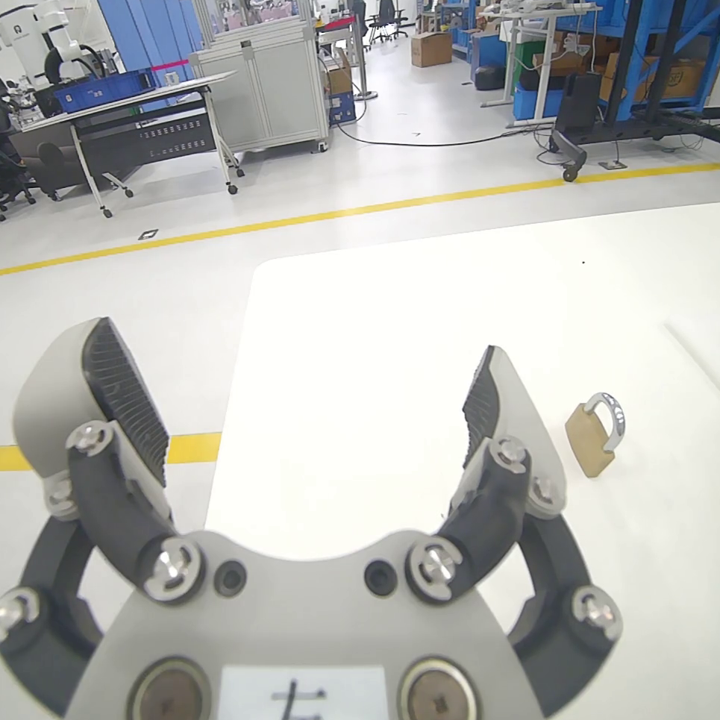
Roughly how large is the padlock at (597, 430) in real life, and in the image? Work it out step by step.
True span ≈ 4.3 cm
Edge pixels: (583, 403), (612, 460)
Span in pixels = sqrt((612 - 583)^2 + (460 - 403)^2) = 64 px
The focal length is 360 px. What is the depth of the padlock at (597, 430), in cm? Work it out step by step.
Distance from the camera = focal length * true span / span in pixels = 360 * 4.3 / 64 = 24.2 cm
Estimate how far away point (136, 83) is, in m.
2.34
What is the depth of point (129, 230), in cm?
259.8
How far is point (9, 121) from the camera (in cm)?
321.4
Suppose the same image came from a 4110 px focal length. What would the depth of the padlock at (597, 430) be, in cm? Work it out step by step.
Distance from the camera = focal length * true span / span in pixels = 4110 * 4.3 / 64 = 276.1 cm
